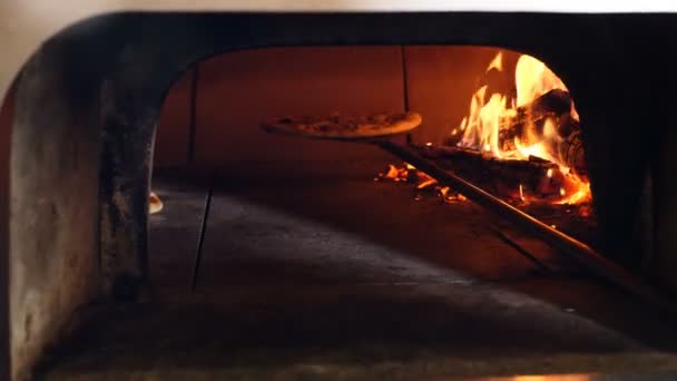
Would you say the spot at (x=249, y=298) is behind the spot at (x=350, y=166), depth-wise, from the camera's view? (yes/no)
No
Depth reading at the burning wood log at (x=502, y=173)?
Somewhere near 2.56 m.
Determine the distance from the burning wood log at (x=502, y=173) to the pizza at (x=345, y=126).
I get 0.35 m.
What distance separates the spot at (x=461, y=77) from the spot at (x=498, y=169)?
My estimate is 0.40 m.
